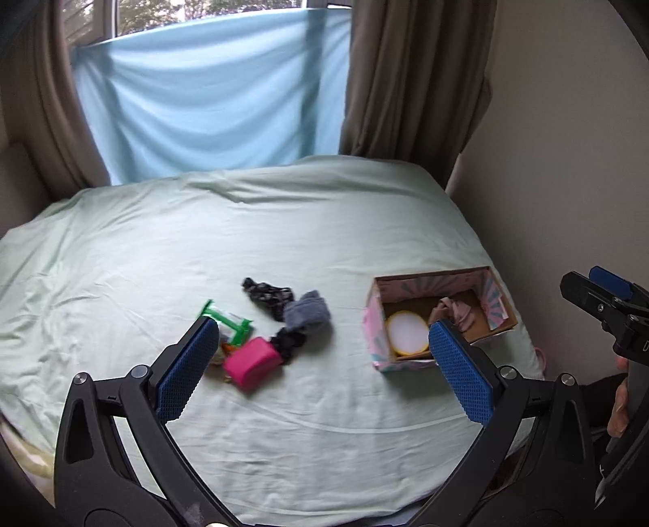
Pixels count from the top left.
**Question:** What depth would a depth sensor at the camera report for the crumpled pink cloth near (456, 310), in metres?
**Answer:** 0.494m.

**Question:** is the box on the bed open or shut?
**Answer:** The box is open.

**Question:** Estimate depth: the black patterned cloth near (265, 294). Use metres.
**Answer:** 0.550m.

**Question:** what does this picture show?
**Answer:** A bed with a pale green sheet, holding a small pile of cloth items and a packet next to an open box, with black gripper jaws in the foreground.

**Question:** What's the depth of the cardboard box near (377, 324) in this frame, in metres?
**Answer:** 0.456m.

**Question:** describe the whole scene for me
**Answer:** A bed covered in a light green sheet sits below a window with brown curtains and a blue cloth hung across it. A few small bundles of dark, grey and bright pink material lie near a green and white packet, with an open box holding a pink cloth and a round pale item to their right. Black grippers with blue textured pads reach in from the bottom and right, and part of a person's hand shows at the right edge.

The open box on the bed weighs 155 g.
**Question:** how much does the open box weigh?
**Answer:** 155 g

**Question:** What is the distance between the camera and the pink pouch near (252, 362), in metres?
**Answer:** 0.426m.

